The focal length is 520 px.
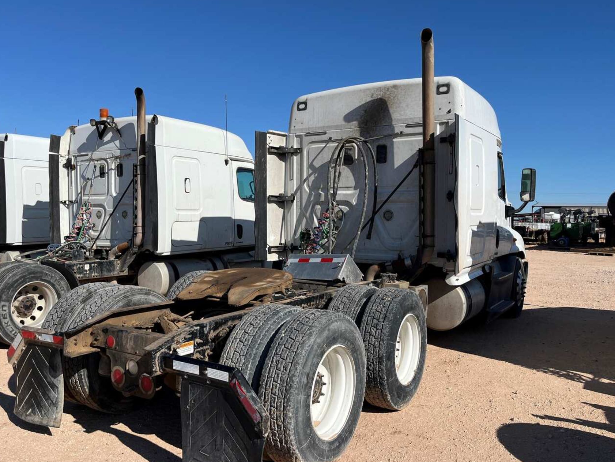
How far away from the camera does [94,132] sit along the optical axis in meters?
8.53

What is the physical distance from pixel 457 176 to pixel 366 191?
102 cm

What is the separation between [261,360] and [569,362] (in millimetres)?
4330

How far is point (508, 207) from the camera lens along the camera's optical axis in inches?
322

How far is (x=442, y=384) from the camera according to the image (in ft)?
17.0

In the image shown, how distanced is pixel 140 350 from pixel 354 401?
1479 mm

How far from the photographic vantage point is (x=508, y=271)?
815 cm

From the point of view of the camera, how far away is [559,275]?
15.0 meters

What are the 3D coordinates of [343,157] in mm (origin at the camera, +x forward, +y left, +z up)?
(6571, -446, 918)

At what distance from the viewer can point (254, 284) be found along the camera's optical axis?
4.21 metres

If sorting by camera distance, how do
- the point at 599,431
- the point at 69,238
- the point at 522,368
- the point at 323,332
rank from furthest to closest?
the point at 69,238, the point at 522,368, the point at 599,431, the point at 323,332

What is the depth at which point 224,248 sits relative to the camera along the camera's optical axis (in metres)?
9.43

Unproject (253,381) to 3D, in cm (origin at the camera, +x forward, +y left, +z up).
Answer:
(313, 32, -90)

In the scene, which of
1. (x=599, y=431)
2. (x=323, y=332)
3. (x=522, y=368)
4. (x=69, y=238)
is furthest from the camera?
(x=69, y=238)

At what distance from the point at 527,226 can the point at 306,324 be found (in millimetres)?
33651

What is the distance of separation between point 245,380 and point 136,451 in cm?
138

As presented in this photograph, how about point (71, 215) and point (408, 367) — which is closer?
point (408, 367)

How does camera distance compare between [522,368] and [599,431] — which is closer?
[599,431]

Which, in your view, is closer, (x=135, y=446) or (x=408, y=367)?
(x=135, y=446)

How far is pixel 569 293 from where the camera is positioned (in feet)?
37.9

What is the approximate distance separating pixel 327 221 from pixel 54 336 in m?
3.75

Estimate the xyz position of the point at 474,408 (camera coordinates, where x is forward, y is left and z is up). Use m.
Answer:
(4.56, -1.45, -1.53)

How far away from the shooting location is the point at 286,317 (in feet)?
11.4
